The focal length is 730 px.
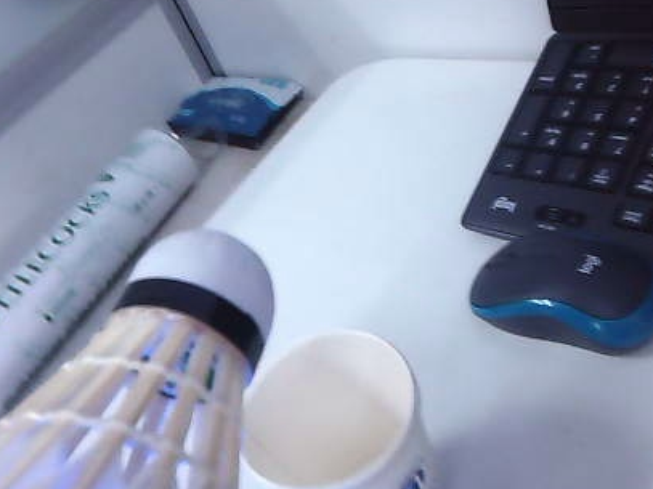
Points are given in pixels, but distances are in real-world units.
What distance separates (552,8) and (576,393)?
0.221 m

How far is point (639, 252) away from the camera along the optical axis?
36.8 cm

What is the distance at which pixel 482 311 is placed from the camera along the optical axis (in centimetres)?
38.8

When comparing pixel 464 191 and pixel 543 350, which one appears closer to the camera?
pixel 543 350

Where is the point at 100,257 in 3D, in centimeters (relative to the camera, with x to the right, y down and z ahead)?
(-19.6, 1.1, 62.4)

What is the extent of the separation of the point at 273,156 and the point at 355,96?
0.089 m

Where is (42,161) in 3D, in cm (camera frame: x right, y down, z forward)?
(-27.4, -8.1, 70.0)

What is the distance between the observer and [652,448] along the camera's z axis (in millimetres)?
321

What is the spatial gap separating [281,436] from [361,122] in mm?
351

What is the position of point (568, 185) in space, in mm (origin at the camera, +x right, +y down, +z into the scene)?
(137, -34, 422)

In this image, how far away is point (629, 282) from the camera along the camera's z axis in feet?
1.136

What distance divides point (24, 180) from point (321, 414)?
1.637 feet

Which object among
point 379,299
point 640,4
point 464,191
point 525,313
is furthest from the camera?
point 464,191

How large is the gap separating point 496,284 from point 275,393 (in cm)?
14.4

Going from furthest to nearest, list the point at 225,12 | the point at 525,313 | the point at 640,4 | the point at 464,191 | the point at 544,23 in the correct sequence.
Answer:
the point at 225,12, the point at 544,23, the point at 464,191, the point at 640,4, the point at 525,313

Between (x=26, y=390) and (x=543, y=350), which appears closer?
(x=543, y=350)

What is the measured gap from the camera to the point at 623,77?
0.430 metres

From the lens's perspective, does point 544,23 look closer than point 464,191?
No

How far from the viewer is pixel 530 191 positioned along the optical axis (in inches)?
17.16

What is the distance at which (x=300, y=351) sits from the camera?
305 millimetres

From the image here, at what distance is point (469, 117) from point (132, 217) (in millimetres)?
306

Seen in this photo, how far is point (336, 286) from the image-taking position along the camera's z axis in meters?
0.470

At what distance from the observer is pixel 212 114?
76.8cm
